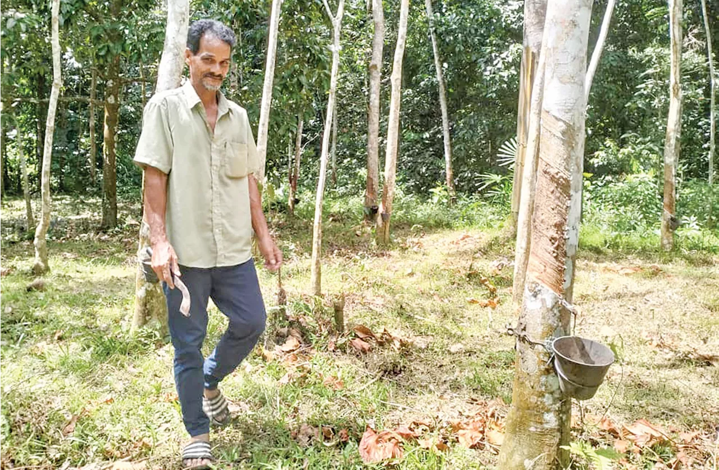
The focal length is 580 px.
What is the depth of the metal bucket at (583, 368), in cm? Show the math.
Endpoints: (582, 337), (582, 400)
True size ≈ 23.7 cm
Apparent size = 400 - 337 = 63 px
Depth = focal length * true size / apparent size = 580 * 23.7 / 63 = 218.2 cm
